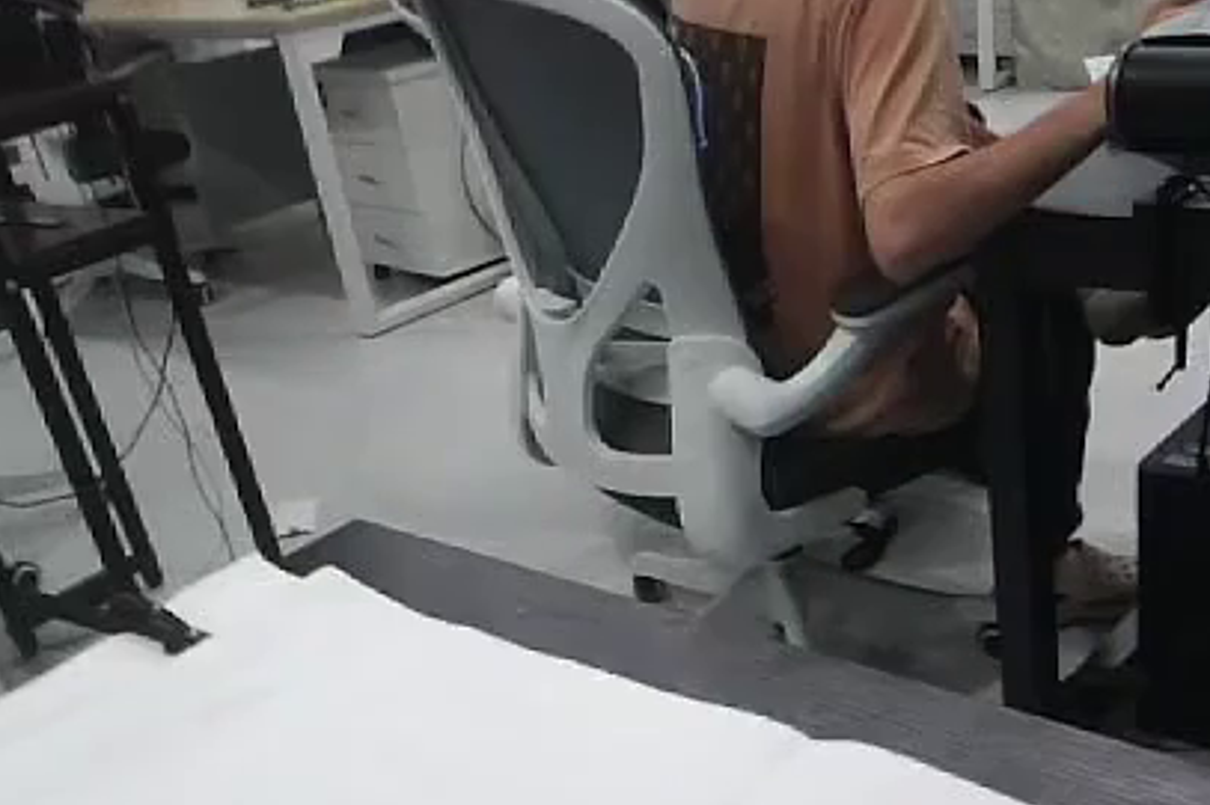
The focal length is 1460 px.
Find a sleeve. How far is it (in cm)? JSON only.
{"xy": [905, 108], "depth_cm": 137.4}
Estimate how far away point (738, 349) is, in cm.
152.8
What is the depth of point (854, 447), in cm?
167.0
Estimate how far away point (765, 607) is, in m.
2.035
